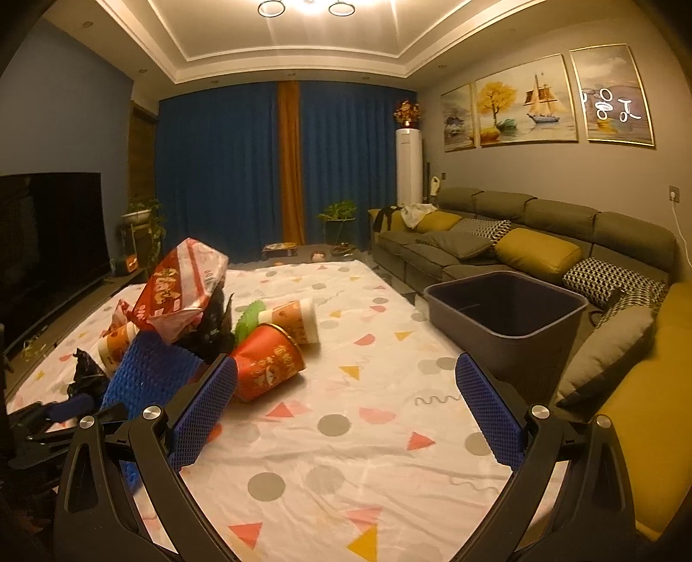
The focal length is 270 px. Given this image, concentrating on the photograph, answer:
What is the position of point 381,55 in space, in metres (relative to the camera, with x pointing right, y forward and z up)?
(0.436, 2.314, 2.721)

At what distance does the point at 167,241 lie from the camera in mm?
2877

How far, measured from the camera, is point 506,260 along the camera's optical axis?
5.230 ft

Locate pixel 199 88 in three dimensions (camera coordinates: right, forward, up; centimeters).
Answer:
(-183.8, 232.6, 245.7)

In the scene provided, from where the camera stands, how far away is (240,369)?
0.252 meters

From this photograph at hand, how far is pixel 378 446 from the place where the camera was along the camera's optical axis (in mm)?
208

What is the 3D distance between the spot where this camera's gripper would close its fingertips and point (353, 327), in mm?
295

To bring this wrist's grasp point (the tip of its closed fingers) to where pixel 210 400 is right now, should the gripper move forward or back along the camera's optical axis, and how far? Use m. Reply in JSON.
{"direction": "back", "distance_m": 0.049}

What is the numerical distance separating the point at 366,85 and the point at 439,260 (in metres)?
2.810

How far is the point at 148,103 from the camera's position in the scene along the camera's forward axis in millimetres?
2005

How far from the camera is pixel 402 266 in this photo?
226.6 cm

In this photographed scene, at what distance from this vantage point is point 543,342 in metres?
0.255

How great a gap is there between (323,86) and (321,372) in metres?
3.670

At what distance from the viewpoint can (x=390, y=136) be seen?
10.546 feet

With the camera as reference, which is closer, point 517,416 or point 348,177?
point 517,416

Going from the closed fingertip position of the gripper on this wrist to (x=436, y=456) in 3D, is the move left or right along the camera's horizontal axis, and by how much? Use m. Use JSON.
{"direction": "right", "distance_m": 0.079}

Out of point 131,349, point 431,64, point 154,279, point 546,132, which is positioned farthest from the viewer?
point 431,64

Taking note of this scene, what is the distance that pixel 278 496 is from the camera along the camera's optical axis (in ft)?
0.511

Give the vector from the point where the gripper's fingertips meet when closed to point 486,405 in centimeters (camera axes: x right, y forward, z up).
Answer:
(4.9, -5.1, -0.7)

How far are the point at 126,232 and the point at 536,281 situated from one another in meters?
2.694

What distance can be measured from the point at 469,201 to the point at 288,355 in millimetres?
2560

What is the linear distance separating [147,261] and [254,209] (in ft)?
4.936

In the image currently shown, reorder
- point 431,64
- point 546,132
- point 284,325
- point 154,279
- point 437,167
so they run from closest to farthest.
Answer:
point 154,279 → point 284,325 → point 546,132 → point 431,64 → point 437,167

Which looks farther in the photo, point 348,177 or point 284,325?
point 348,177

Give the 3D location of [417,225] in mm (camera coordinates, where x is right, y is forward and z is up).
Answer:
(744, 2626, 598)

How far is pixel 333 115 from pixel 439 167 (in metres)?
1.511

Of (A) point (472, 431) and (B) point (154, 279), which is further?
(B) point (154, 279)
